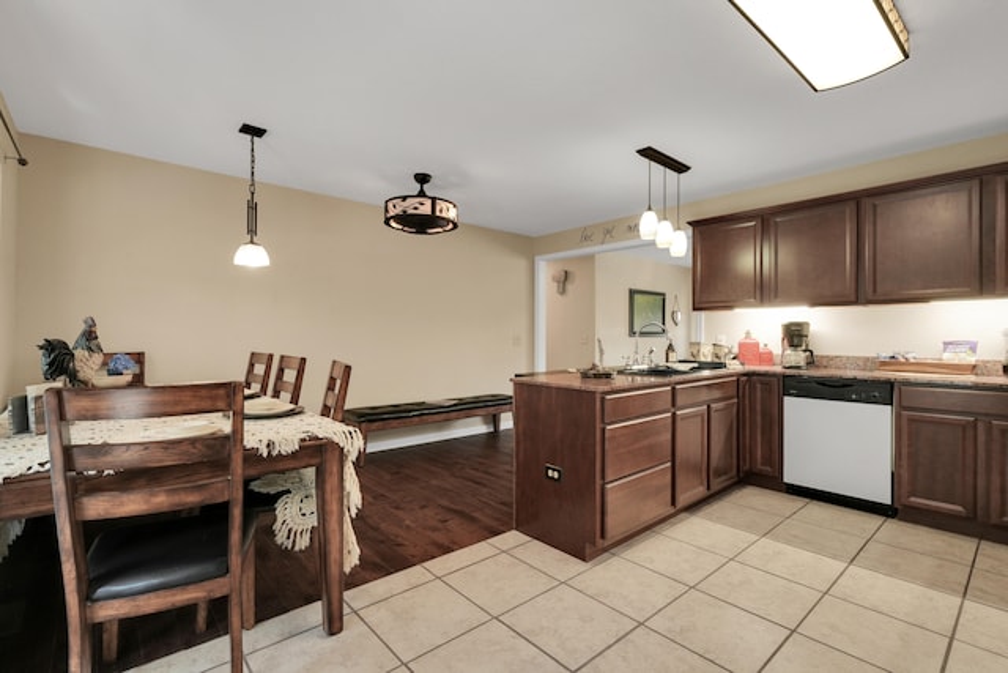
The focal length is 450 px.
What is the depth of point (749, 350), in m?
3.930
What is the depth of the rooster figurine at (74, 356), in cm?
177.4
